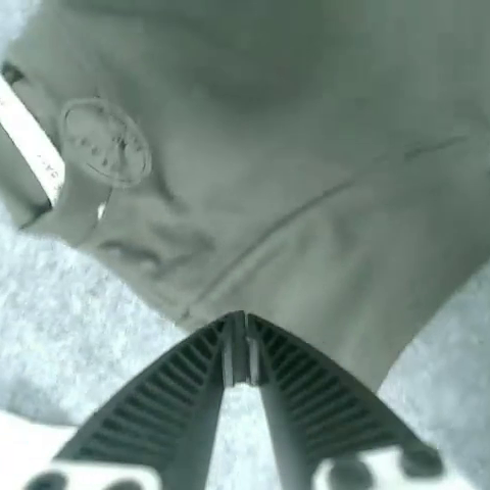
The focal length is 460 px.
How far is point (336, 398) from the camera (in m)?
0.097
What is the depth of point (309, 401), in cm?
9.7
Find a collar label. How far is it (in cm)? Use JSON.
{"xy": [23, 133], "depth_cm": 17.5}
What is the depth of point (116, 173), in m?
0.187
